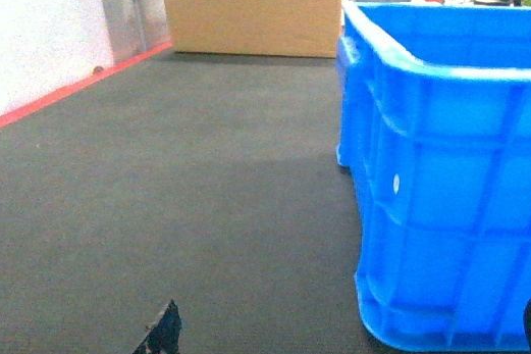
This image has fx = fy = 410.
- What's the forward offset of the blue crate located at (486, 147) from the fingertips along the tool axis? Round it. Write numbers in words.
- Four inches.
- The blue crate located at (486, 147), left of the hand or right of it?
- Right.
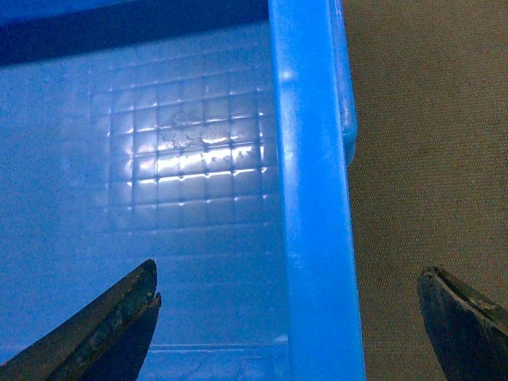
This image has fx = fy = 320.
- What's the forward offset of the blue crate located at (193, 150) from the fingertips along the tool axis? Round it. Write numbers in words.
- Six inches.
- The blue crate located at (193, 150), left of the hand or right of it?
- Left.
